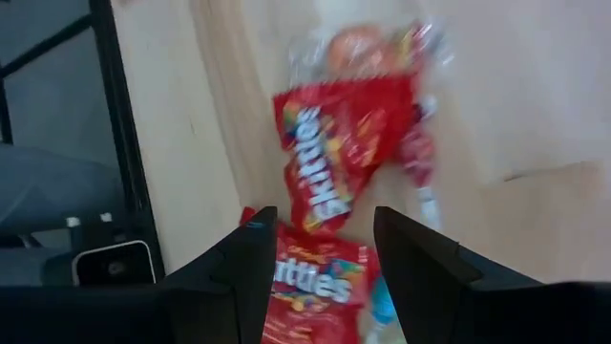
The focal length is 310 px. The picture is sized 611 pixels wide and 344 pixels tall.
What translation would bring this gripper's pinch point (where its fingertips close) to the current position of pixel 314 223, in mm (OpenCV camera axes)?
(-6, 6, 36)

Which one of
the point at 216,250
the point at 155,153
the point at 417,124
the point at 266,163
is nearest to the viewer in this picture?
the point at 216,250

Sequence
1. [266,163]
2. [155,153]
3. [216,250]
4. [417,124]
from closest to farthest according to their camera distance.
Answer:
1. [216,250]
2. [417,124]
3. [266,163]
4. [155,153]

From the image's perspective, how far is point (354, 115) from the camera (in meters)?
0.137

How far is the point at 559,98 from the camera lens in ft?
0.425

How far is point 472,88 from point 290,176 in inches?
3.64

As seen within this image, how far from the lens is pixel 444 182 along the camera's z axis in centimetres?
14.3

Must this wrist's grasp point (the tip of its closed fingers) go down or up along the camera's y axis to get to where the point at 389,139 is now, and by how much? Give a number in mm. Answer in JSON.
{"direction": "up", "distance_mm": 31}

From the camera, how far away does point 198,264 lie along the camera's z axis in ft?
0.215

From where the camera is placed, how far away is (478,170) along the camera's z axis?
0.139 meters

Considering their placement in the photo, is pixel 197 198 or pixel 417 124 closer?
pixel 417 124

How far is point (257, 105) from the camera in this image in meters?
0.178

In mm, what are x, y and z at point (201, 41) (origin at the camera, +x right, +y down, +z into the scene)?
(-64, -80, 193)

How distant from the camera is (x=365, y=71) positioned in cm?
15.7

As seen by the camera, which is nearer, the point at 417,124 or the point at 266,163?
the point at 417,124

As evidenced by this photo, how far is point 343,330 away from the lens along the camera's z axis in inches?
5.78

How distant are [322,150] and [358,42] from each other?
2.47 inches

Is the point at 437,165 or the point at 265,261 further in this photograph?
the point at 437,165

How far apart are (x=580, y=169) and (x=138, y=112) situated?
0.796 ft

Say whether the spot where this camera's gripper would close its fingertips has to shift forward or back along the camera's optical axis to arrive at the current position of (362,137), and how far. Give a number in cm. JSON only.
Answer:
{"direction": "forward", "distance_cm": 2.6}

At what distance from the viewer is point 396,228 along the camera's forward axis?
88mm

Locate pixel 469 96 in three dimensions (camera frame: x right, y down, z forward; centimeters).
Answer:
(7.5, -3.3, 14.1)

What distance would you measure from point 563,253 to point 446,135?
0.067 meters

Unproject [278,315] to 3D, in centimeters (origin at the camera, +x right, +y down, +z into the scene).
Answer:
(-1.3, 7.3, 15.5)

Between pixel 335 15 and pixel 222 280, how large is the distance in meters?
0.151

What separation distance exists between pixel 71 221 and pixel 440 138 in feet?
0.662

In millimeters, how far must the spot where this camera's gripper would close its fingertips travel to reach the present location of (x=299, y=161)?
43
